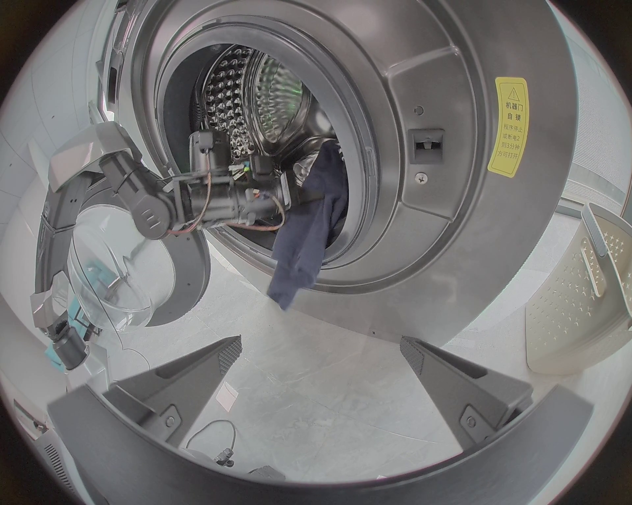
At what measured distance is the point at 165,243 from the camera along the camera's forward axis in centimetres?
28.1

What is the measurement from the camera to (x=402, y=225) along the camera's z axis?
0.13 meters

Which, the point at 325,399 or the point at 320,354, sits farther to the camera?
the point at 320,354

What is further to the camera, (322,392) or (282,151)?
(282,151)

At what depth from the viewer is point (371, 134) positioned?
89mm

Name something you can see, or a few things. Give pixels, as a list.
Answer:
- glass door (125, 276)

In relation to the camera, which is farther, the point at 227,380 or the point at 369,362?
the point at 227,380

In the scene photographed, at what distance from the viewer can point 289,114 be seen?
0.35 m

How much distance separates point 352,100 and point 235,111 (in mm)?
457

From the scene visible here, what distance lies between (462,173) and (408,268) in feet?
0.35

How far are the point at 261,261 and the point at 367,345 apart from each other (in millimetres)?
357

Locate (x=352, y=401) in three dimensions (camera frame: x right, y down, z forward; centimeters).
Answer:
(8.8, 37.6, 33.3)

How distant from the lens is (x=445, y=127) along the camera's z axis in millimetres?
65

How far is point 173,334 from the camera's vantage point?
2.274 feet

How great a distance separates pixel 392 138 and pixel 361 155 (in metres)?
0.02

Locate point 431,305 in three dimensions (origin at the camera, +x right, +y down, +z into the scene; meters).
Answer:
(0.145, 0.070, 0.187)

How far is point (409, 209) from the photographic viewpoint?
11.7 centimetres

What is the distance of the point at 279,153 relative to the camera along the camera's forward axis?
1.513 feet
